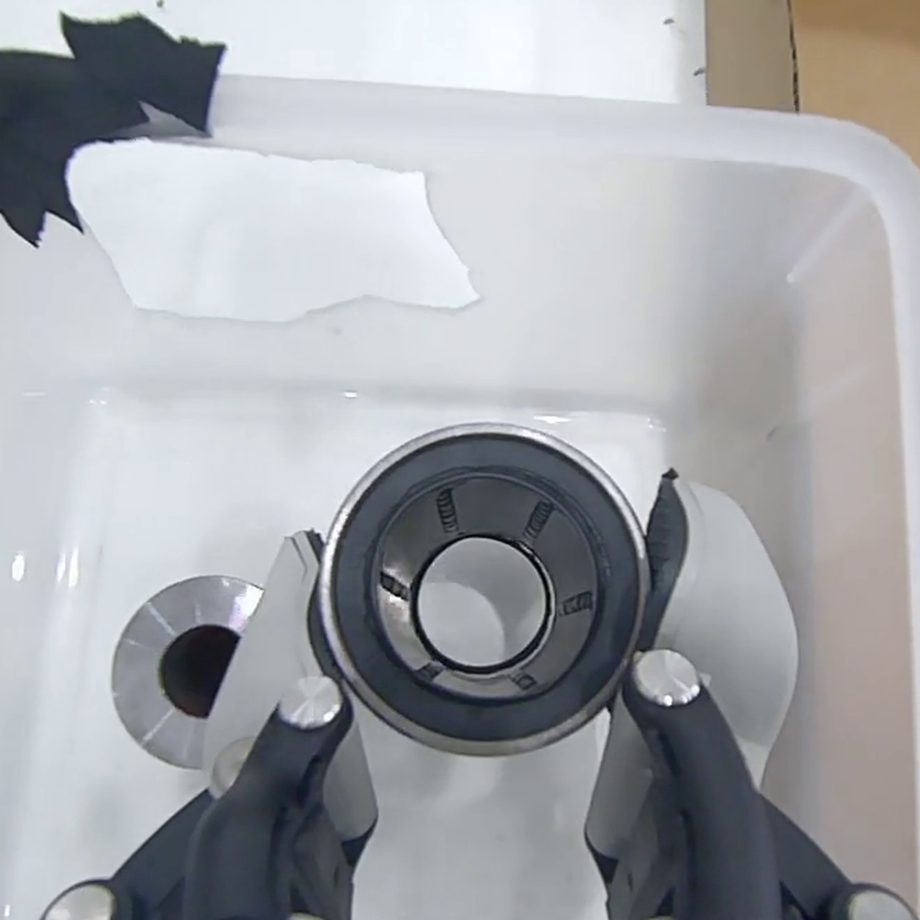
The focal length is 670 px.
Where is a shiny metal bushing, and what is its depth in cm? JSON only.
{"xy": [178, 666], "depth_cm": 13.2}
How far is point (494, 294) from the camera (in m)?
0.147
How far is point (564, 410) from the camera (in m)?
0.196
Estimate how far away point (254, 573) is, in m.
0.185
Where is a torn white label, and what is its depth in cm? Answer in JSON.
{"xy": [274, 242], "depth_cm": 13.1}
